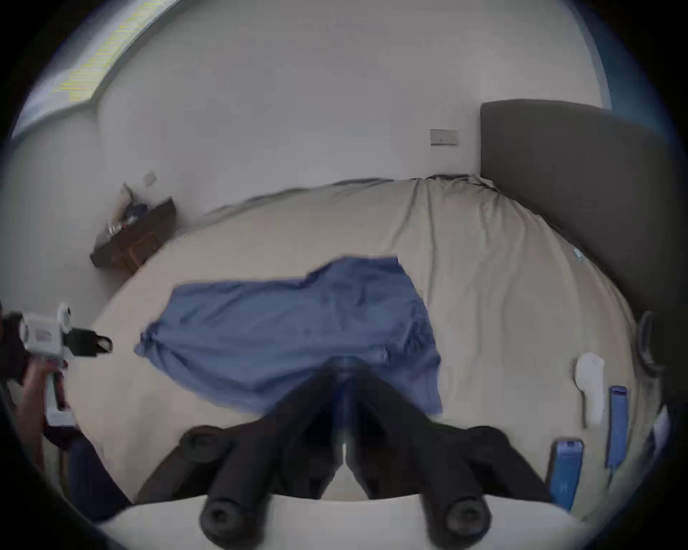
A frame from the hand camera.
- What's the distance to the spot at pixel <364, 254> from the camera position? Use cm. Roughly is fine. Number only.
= 51
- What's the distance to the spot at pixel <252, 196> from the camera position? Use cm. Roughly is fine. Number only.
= 122
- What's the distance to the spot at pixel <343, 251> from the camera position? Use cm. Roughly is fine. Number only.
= 53
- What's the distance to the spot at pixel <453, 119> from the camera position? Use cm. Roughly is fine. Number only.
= 84
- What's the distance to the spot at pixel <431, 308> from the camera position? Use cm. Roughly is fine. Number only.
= 34
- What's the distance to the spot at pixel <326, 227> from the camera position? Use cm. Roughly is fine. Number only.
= 66
